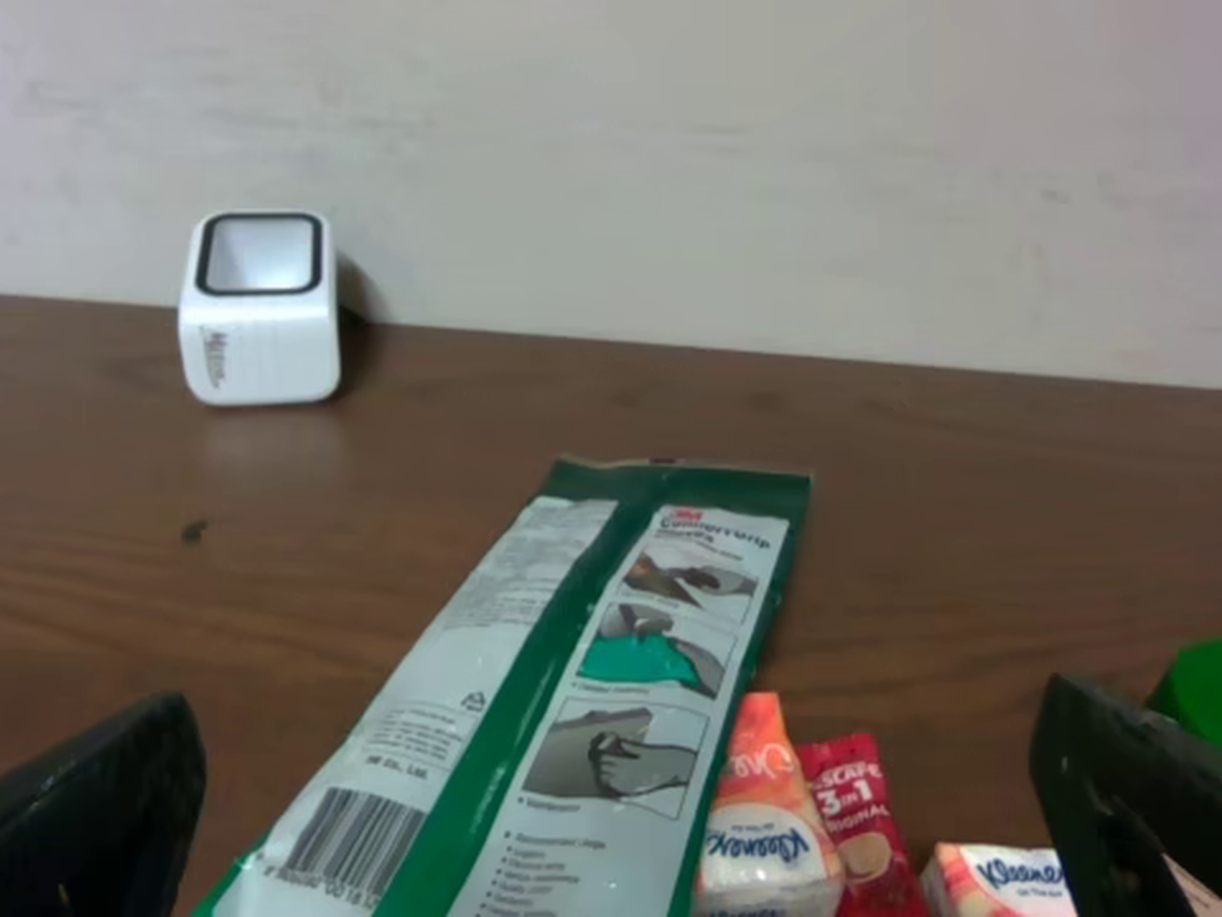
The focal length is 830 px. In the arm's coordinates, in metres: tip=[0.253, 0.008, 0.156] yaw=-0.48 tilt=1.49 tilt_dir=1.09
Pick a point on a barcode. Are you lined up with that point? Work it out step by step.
Barcode: pixel (362, 829)
Spot straight below the gripper: below the image
Gap right in the image ≈ -0.066 m
Gap up in the image ≈ 0.096 m
Image right, in the arm's axes = (cos(yaw), sin(yaw)) = (cos(-0.48), sin(-0.48)) = (0.887, -0.462)
Image up, in the arm's axes = (-sin(yaw), cos(yaw)) = (0.462, 0.887)
Move = gap right · image right + gap up · image up = -0.066 · (0.887, -0.462) + 0.096 · (0.462, 0.887) = (-0.014, 0.116) m
Target = tip + move = (0.253, 0.008) + (-0.014, 0.116) = (0.239, 0.124) m
Length of the move = √((-0.014)² + 0.116²) = 0.117 m
Lined up (within 0.02 m)? 0.117 ≥ 0.02, so no
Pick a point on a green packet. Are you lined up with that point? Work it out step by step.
Green packet: pixel (502, 801)
Spot straight below the gripper: below the image
Gap right in the image ≈ -0.025 m
Gap up in the image ≈ 0.103 m
Image right, in the arm's axes = (cos(yaw), sin(yaw)) = (cos(-0.48), sin(-0.48)) = (0.887, -0.462)
Image up, in the arm's axes = (-sin(yaw), cos(yaw)) = (0.462, 0.887)
Move = gap right · image right + gap up · image up = -0.025 · (0.887, -0.462) + 0.103 · (0.462, 0.887) = (0.025, 0.103) m
Target = tip + move = (0.253, 0.008) + (0.025, 0.103) = (0.278, 0.111) m
Length of the move = √(0.025² + 0.103²) = 0.106 m
Lined up (within 0.02 m)? 0.106 ≥ 0.02, so no
